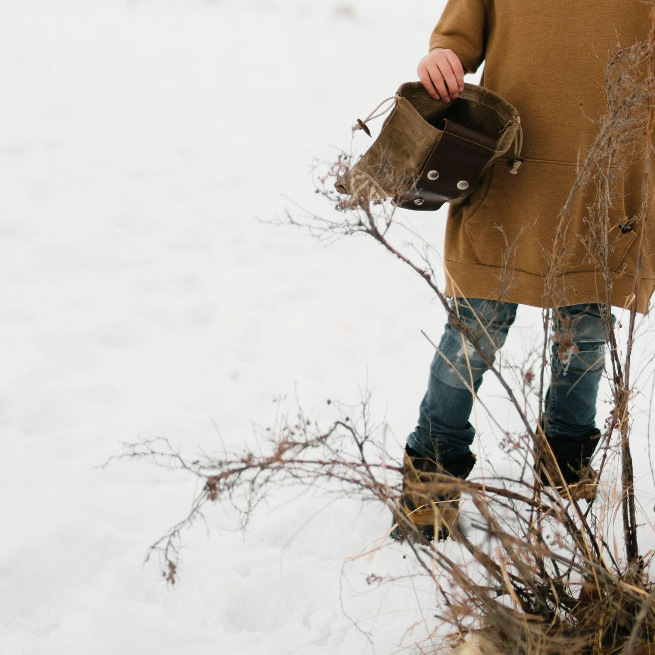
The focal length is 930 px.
Measured along its longest side, the foraging gathering bag at (434, 149) is about one foot.
The foraging gathering bag at (434, 149) has a depth from the camera of four feet.
